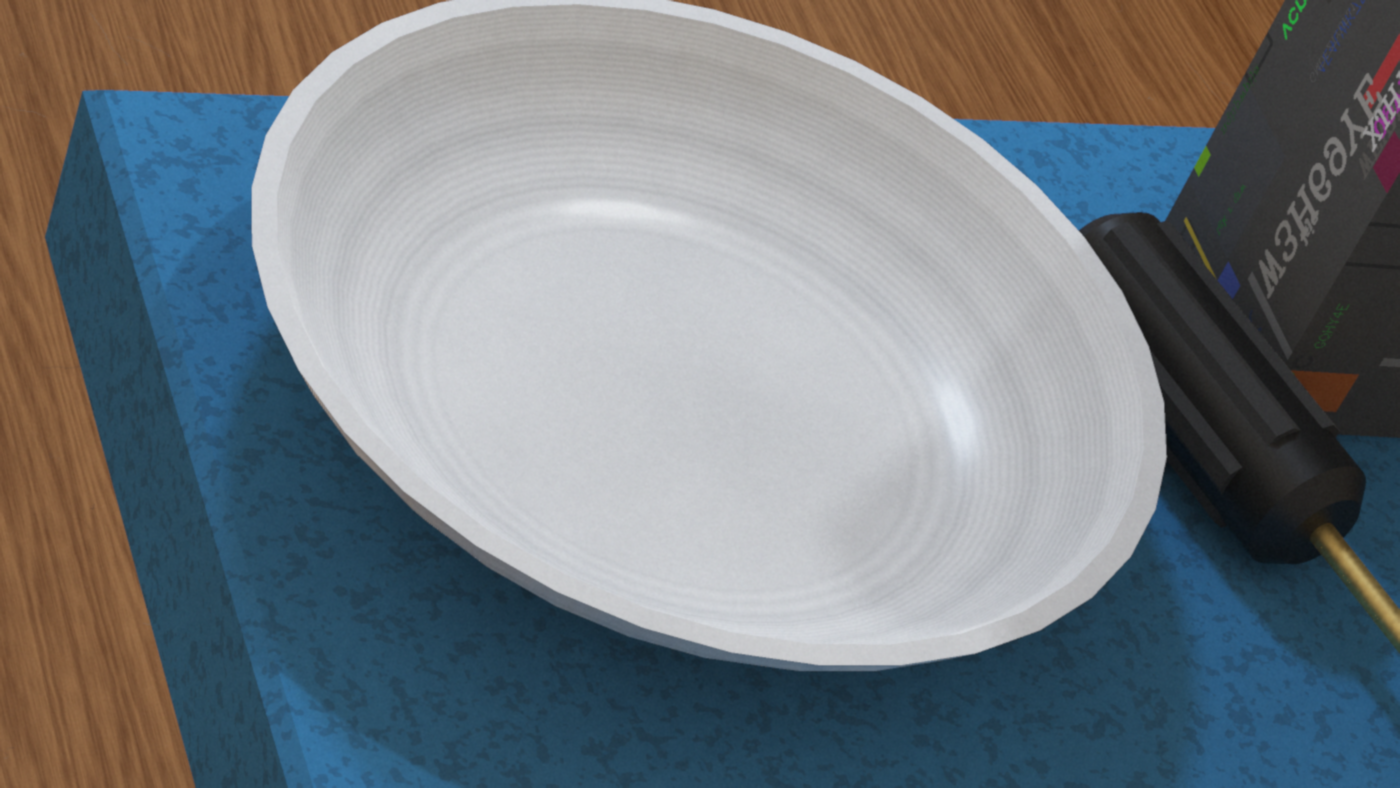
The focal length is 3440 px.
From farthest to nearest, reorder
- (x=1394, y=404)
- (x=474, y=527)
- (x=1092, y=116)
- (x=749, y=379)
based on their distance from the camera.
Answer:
1. (x=1092, y=116)
2. (x=1394, y=404)
3. (x=749, y=379)
4. (x=474, y=527)

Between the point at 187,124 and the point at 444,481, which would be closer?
the point at 444,481

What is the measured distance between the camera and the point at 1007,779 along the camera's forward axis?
0.41 meters

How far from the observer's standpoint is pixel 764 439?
42.8 centimetres

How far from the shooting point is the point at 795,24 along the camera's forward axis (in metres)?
1.69

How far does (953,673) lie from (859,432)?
37mm

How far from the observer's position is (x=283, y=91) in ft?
5.03

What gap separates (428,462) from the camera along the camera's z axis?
0.40 metres

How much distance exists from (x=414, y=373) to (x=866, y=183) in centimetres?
7.5

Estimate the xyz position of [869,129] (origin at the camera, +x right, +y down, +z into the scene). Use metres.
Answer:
(0.023, -0.035, 0.458)

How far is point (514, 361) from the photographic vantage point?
42.4cm

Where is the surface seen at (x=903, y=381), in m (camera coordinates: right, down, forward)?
(0.026, -0.002, 0.444)

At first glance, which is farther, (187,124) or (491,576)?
(187,124)

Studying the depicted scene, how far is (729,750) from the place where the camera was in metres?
0.39

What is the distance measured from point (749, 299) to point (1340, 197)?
78 mm

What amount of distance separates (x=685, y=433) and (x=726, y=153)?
0.05 m

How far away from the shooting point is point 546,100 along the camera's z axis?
44.9cm

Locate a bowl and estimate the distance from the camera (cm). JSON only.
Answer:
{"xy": [707, 332], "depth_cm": 43.9}
